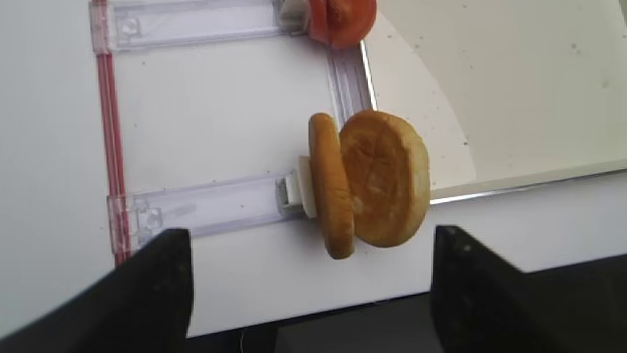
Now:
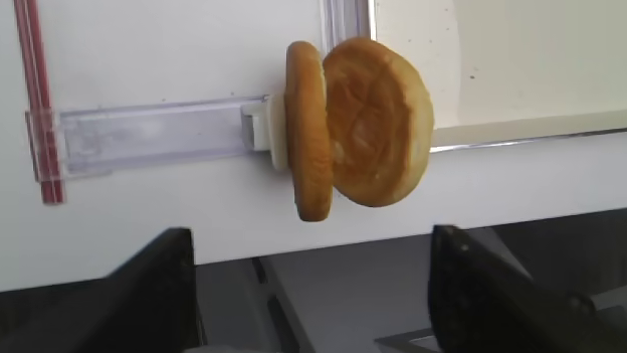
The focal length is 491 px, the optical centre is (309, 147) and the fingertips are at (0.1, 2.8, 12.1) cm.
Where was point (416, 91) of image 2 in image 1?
[410, 136]
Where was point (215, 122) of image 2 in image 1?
[255, 195]
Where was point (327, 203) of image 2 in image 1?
[350, 229]
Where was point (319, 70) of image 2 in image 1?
[333, 128]
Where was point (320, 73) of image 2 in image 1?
[334, 131]
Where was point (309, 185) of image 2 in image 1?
[334, 212]
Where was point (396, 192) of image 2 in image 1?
[408, 223]
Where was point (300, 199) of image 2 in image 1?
[328, 233]
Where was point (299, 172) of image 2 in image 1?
[325, 202]
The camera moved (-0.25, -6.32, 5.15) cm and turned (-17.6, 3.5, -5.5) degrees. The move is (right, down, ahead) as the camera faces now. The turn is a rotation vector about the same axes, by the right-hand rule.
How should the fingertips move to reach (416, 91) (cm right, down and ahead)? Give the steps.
Same point in image 1: (410, 136)
Lens distortion: small
With the camera's turn undone = (410, 136) rotated by (17.6, -3.5, 5.5) degrees = (392, -11)
Parallax in y = -11 − 91 = -102 px
Pixels from centre = -11 − 147 = -158 px
Depth = (focal length × move down − pixels from centre × move ahead) / parallax = (491 × (-6.32) − (-158) × 5.15) / (-102) = (-3103.12 − (-813.7)) / (-102) = -2289.42 / (-102) = 22.4 cm
Right of the camera = (x − centre x) × depth / focal length = (416 − 309) × 22.4 / 491 = 4.9 cm
Down from the camera = (y − centre y) × depth / focal length = (91 − 147) × 22.4 / 491 = -2.6 cm
From the fingertips = (right, down, depth) − fingertips = (4.9, -2.6, 22.4) − (0.1, 2.8, 12.1) = (4.8, -5.4, 10.3) cm
Between the fingers? no
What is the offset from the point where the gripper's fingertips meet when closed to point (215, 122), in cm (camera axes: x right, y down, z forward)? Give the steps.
Same point in image 1: (255, 195)
Lens distortion: small
With the camera's turn undone = (255, 195) rotated by (17.6, -3.5, 5.5) degrees = (226, 35)
Parallax in y = 35 − 122 = -87 px
Pixels from centre = 35 − 147 = -112 px
Depth = (focal length × move down − pixels from centre × move ahead) / parallax = (491 × (-6.32) − (-112) × 5.15) / (-87) = (-3103.12 − (-576.8)) / (-87) = -2526.32 / (-87) = 29.0 cm
Right of the camera = (x − centre x) × depth / focal length = (215 − 309) × 29.0 / 491 = -5.6 cm
Down from the camera = (y − centre y) × depth / focal length = (122 − 147) × 29.0 / 491 = -1.5 cm
From the fingertips = (right, down, depth) − fingertips = (-5.6, -1.5, 29.0) − (0.1, 2.8, 12.1) = (-5.7, -4.3, 16.9) cm
Between the fingers? no
